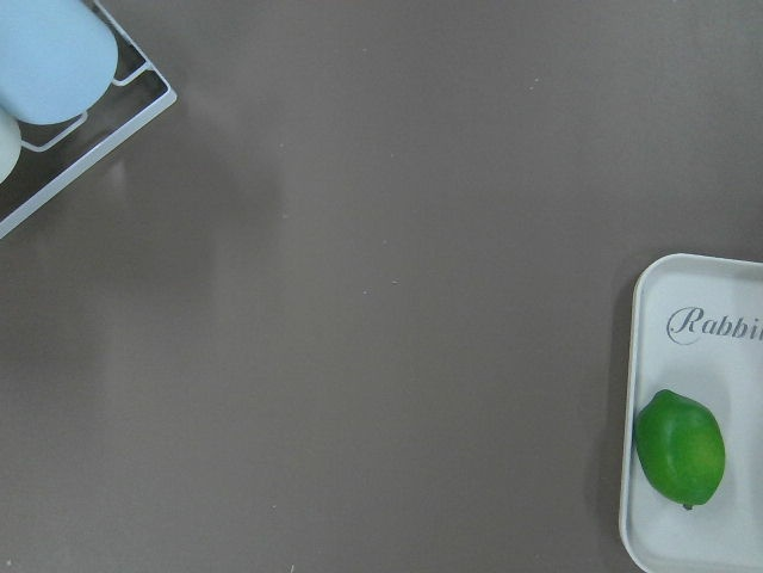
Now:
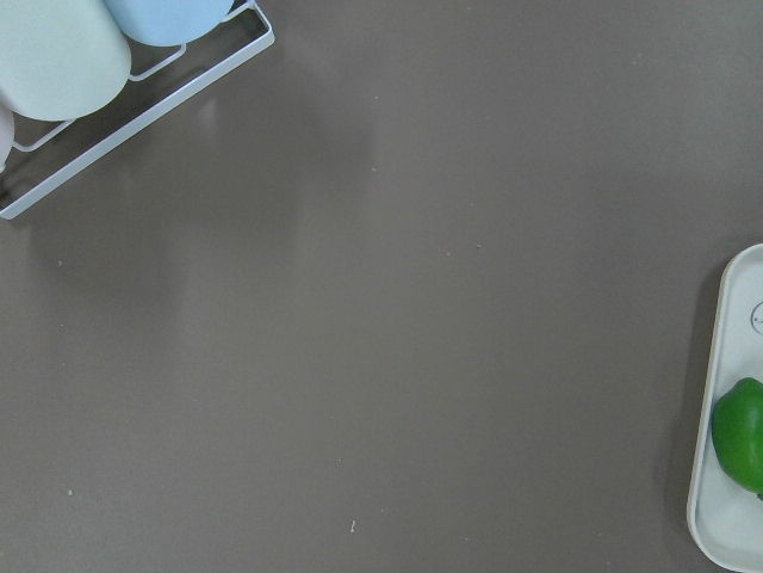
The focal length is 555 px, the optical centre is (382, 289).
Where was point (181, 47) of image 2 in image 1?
[82, 115]
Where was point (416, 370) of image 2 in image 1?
[342, 410]
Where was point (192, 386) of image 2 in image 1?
[121, 446]
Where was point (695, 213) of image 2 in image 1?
[604, 229]
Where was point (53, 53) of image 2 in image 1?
out of view
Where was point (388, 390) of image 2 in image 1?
[315, 433]
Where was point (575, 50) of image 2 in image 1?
[473, 81]
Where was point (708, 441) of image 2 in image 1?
[633, 454]
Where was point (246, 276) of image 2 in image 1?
[166, 332]
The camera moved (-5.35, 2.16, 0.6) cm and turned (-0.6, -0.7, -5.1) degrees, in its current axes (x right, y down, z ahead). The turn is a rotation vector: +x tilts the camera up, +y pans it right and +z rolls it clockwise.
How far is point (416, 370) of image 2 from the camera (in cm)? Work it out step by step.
Same point in image 1: (342, 410)
Lens distortion: small
With the camera's turn undone = (342, 410) rotated by (0.6, 0.7, 5.1) degrees = (339, 400)
Parallax in x = 339 - 416 = -77 px
Pixels from centre = 339 - 382 = -43 px
Depth = (focal length * move right - pixels from centre * move ahead) / parallax = (555 * (-5.35) - (-43) * 0.6) / (-77) = (-2969.25 - (-25.8)) / (-77) = -2943.45 / (-77) = 38.2 cm
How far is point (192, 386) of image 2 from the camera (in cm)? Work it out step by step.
Same point in image 1: (121, 446)
Lens distortion: small
With the camera's turn undone = (121, 446) rotated by (0.6, 0.7, 5.1) degrees = (117, 416)
Parallax in x = 117 - 192 = -75 px
Pixels from centre = 117 - 382 = -265 px
Depth = (focal length * move right - pixels from centre * move ahead) / parallax = (555 * (-5.35) - (-265) * 0.6) / (-75) = (-2969.25 - (-159)) / (-75) = -2810.25 / (-75) = 37.5 cm
